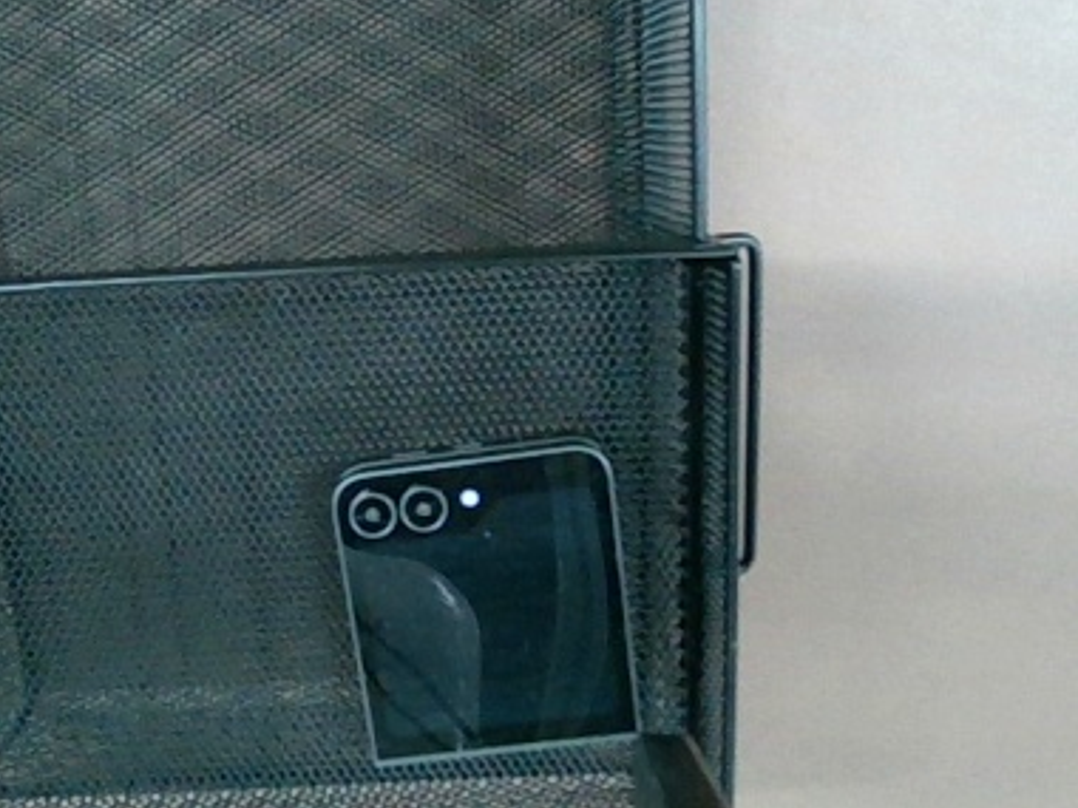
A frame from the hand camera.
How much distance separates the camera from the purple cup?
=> not found
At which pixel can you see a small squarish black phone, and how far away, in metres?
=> (480, 608), 0.291 meters
